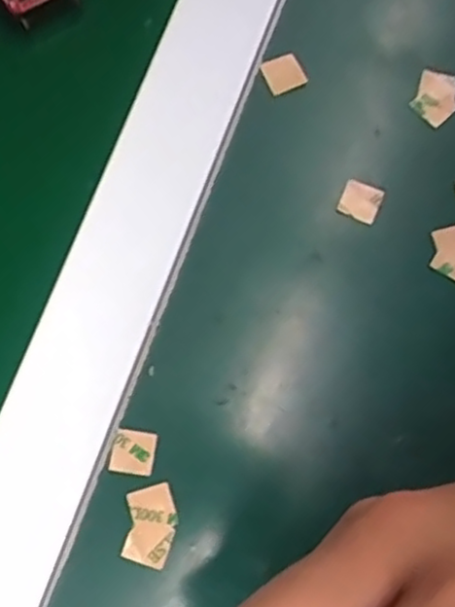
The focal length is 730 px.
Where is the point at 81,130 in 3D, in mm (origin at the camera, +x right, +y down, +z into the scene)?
(-59, -70, 298)

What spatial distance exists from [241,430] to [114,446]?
0.203m

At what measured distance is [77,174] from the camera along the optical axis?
0.295 m

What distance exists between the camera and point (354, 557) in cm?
15.4

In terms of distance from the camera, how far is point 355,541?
15.6cm

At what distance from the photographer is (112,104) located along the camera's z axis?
0.984 feet

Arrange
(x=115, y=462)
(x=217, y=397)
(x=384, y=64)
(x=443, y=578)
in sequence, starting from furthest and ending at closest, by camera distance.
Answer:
(x=217, y=397)
(x=384, y=64)
(x=115, y=462)
(x=443, y=578)

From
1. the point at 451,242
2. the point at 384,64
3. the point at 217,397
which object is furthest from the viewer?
the point at 217,397

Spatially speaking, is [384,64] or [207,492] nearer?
[384,64]

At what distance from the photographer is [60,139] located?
0.980 feet

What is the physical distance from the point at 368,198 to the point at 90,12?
140 millimetres

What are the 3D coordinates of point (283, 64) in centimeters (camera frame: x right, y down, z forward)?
(2.4, -10.1, 32.0)

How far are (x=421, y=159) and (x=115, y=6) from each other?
0.474 ft

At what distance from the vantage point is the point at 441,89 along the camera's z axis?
1.036ft

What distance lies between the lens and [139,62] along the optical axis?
304mm

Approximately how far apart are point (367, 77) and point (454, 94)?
37 mm

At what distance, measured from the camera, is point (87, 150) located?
29.5 centimetres

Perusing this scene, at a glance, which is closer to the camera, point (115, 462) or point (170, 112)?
point (115, 462)

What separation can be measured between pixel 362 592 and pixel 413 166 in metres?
0.212

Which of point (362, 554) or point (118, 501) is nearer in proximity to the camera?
point (362, 554)

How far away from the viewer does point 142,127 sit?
33.9 cm

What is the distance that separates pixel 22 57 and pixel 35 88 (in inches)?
0.62

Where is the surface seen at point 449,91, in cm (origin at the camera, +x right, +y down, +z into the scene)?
(9.2, -8.8, 31.4)
